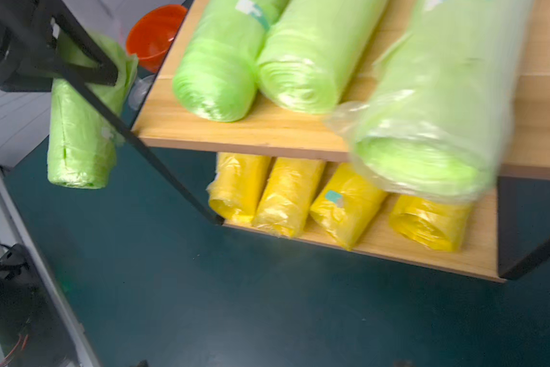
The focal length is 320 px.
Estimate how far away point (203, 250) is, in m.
0.386
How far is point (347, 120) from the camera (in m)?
0.162
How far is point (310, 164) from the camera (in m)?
0.330
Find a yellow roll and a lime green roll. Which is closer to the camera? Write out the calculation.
Yellow roll: pixel (345, 206), depth ≈ 30.9 cm
Lime green roll: pixel (82, 134), depth ≈ 25.7 cm
Comparison: 25.7 < 30.9
Closer: lime green roll
